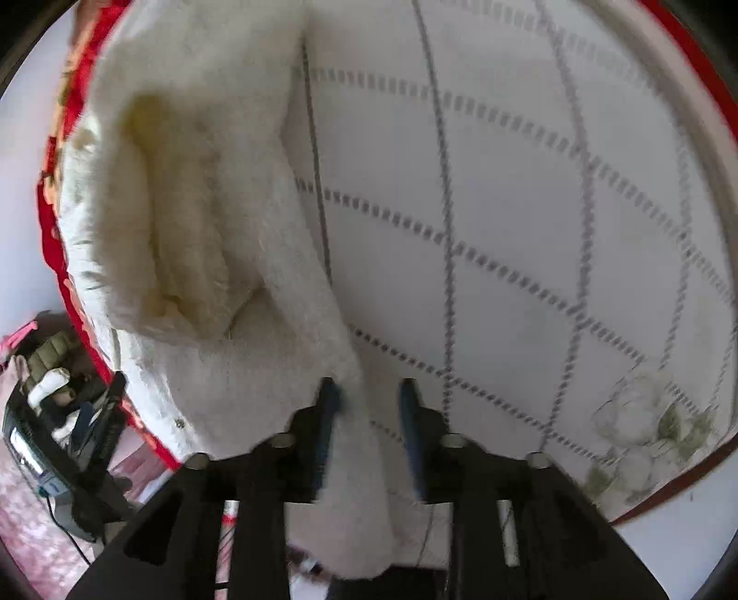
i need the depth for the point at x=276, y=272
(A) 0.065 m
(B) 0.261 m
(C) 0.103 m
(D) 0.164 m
C
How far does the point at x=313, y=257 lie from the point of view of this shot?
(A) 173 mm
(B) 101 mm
B
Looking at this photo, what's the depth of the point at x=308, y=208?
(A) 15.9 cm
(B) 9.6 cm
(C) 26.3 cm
B
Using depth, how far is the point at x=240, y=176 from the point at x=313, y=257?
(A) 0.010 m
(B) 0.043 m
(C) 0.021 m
B
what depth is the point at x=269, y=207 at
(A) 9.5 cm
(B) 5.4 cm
A
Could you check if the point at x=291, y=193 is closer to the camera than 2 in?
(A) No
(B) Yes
A
